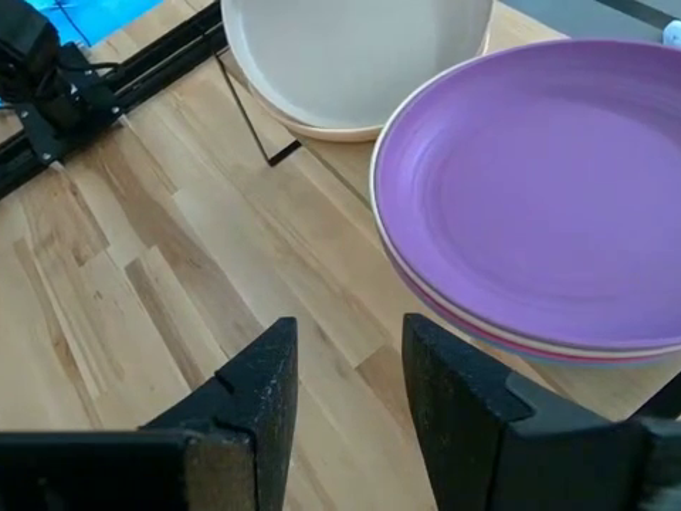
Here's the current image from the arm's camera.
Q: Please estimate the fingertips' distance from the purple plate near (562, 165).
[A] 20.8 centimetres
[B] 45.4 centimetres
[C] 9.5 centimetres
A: A
